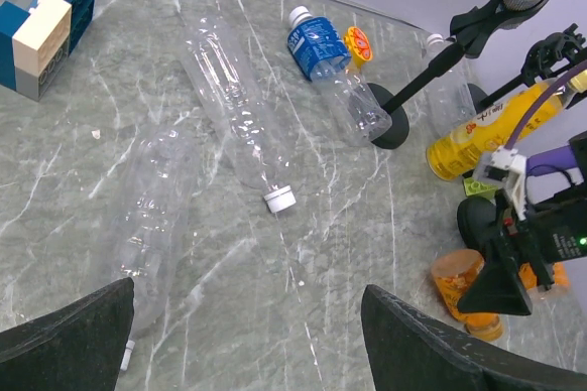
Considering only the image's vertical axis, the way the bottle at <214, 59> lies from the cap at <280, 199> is up.
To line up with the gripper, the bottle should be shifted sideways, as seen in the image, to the right.
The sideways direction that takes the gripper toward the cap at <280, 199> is right.
